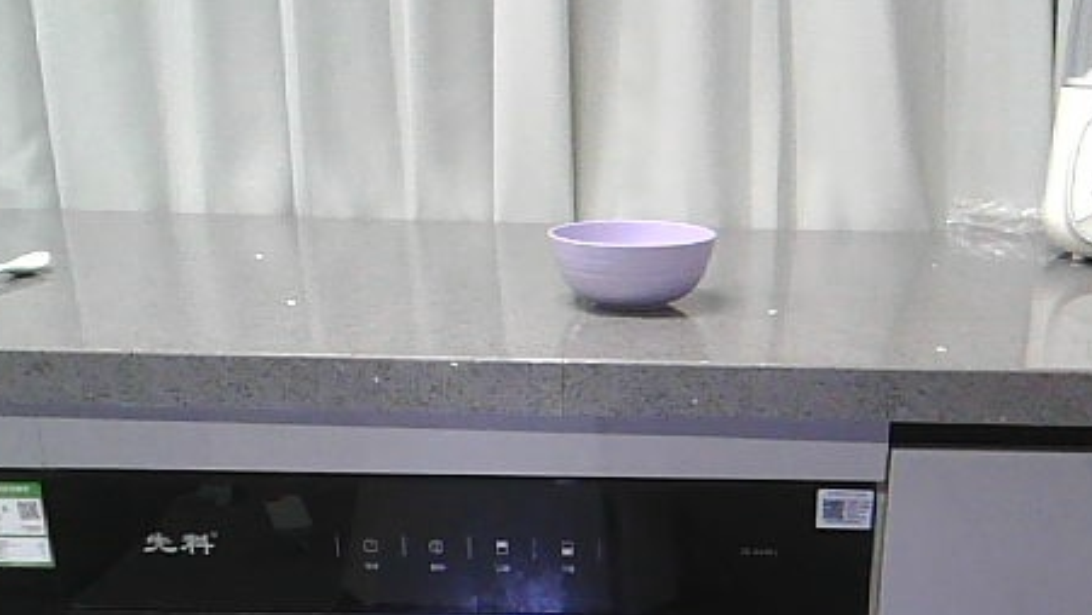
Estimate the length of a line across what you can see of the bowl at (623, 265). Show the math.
True size ≈ 11.2 cm
Endpoints: (560, 265), (705, 265)
Size in the image = 705 − 560 = 145 px
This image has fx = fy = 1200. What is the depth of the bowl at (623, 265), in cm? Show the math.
Depth = focal length × true size ÷ size in the image = 1200 × 11.2 ÷ 145 = 92.7 cm
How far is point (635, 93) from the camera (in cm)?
136.8
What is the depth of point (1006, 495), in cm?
84.4
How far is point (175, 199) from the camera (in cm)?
141.0
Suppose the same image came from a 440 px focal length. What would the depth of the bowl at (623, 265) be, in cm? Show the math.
Depth = focal length × true size ÷ size in the image = 440 × 11.2 ÷ 145 = 34.0 cm
